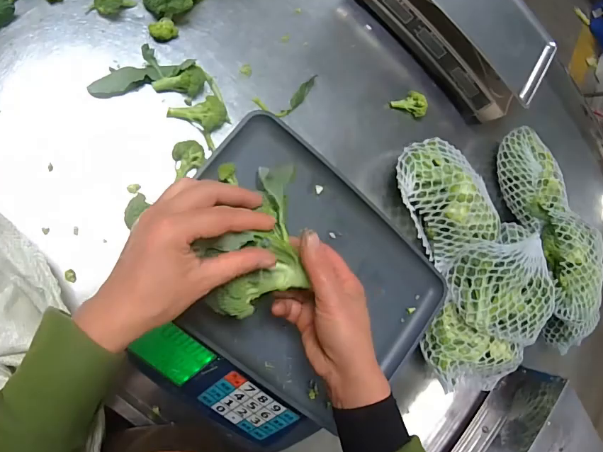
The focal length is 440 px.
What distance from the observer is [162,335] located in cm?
48.0

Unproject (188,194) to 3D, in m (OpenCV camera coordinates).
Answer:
(-0.087, -0.025, 0.328)

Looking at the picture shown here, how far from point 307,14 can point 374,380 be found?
57.4 centimetres

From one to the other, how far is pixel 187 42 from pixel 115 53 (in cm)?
10.7

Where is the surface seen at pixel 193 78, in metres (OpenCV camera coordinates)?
(-0.137, -0.202, 0.548)

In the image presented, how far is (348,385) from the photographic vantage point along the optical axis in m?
0.35

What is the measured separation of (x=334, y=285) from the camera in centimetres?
36.3

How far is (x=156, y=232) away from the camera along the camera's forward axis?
0.955ft

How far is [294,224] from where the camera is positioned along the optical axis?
49.4 cm

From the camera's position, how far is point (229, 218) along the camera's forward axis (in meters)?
0.32

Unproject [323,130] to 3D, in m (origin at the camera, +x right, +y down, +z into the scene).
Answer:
(0.036, -0.144, 0.647)

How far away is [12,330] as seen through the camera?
386 mm

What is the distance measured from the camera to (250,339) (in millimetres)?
459

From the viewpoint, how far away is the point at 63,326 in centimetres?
28.5
